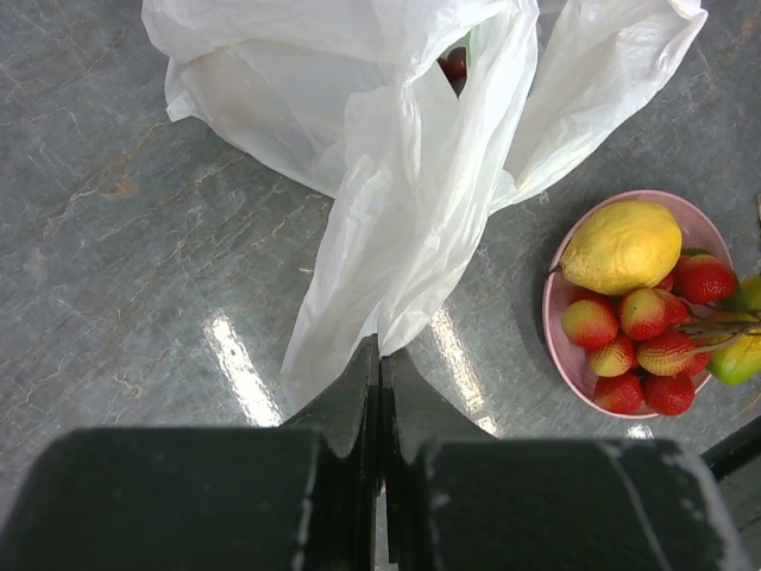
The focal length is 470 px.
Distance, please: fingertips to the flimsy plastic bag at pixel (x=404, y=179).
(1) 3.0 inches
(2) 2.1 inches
2
